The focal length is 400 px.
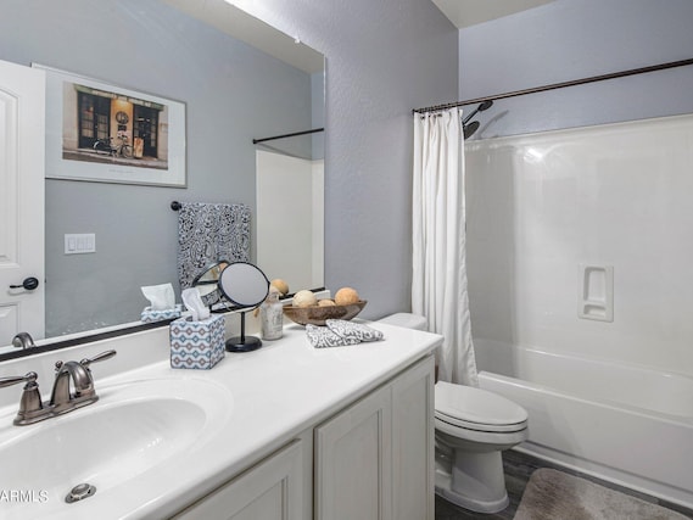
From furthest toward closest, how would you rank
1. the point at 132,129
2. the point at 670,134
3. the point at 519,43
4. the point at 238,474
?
1. the point at 519,43
2. the point at 670,134
3. the point at 132,129
4. the point at 238,474

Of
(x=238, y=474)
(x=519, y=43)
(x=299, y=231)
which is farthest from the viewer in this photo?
(x=519, y=43)

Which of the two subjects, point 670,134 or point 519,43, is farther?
point 519,43

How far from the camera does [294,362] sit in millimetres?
1133

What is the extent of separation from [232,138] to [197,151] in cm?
15

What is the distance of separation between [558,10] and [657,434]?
2564 millimetres

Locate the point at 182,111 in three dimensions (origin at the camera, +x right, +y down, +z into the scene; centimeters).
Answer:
(-49, -44, 118)

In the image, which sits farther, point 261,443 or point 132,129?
point 132,129

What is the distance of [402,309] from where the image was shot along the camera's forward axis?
7.64 ft

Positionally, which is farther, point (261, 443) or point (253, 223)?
point (253, 223)

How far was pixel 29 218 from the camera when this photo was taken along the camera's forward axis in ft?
2.92

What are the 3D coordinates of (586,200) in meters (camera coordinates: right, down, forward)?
(1.54, -0.38, 2.52)

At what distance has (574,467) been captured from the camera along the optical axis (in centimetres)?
197

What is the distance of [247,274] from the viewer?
1293mm

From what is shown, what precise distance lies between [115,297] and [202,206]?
0.36 m

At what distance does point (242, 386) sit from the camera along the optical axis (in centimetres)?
95

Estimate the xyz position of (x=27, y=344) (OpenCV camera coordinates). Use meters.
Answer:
(-0.72, 0.19, 0.90)

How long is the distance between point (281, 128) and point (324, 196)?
342 mm

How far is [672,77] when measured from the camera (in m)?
2.28

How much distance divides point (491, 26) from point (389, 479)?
3016mm

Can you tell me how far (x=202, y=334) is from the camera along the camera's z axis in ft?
3.49

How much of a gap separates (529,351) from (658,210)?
1155 mm

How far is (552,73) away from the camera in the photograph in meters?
2.65
